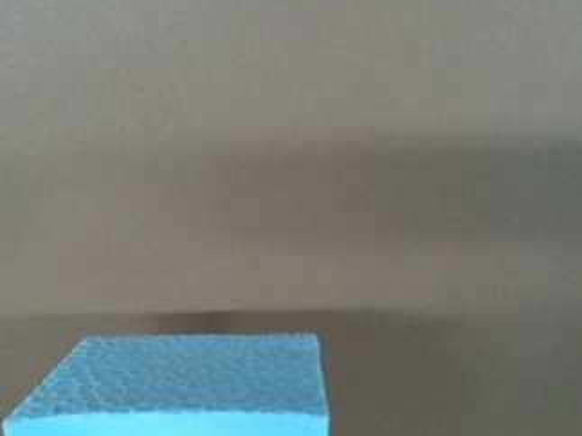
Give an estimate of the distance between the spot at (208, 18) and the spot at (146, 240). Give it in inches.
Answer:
2.7 inches
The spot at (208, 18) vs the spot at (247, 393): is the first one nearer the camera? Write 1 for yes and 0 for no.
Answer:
0
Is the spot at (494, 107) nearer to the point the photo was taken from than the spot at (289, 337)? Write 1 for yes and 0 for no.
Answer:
0
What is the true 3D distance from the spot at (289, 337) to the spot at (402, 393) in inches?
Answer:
2.8 inches
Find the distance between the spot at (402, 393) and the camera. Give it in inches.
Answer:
9.1 inches
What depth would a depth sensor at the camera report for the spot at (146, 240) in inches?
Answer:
8.5 inches
